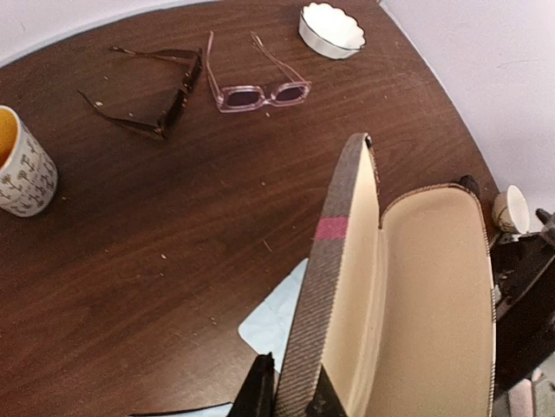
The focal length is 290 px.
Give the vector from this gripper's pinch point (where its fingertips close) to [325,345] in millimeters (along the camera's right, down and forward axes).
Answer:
(10, -19, -20)

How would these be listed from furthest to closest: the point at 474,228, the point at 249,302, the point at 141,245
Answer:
the point at 249,302
the point at 141,245
the point at 474,228

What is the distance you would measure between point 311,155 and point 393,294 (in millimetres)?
326

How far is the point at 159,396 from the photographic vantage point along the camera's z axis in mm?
279

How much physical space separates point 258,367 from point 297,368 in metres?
0.017

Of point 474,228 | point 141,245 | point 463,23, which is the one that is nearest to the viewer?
point 474,228

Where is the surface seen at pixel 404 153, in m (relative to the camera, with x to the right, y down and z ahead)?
(0.223, -0.119, 0.506)

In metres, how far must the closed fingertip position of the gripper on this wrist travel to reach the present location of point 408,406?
0.055

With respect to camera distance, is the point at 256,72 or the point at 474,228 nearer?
the point at 474,228

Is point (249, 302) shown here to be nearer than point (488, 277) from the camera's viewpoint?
No

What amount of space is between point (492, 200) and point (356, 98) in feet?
1.394

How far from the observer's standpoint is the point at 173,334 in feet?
1.002

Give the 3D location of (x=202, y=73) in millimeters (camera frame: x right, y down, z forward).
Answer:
(-128, -222, 402)

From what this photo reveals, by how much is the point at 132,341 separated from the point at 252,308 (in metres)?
0.153

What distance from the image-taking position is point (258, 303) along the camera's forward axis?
13.79 inches

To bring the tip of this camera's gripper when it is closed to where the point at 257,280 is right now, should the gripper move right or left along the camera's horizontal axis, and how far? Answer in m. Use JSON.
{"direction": "left", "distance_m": 0.035}

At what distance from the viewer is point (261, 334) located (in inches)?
13.41

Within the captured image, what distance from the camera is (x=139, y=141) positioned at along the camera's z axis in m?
0.345

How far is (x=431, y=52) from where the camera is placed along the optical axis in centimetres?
66.3

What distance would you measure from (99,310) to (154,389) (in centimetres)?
11.3

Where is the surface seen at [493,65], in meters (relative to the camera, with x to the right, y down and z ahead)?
(0.520, -0.377, 0.532)

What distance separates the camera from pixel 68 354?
0.827ft

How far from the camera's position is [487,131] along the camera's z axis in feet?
2.038

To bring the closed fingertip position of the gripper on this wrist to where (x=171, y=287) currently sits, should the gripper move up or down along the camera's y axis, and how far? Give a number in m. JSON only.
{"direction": "down", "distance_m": 0.030}

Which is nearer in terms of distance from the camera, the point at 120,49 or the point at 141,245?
the point at 141,245

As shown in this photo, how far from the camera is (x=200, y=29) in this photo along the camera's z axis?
42.2 cm

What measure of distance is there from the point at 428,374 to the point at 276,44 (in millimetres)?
532
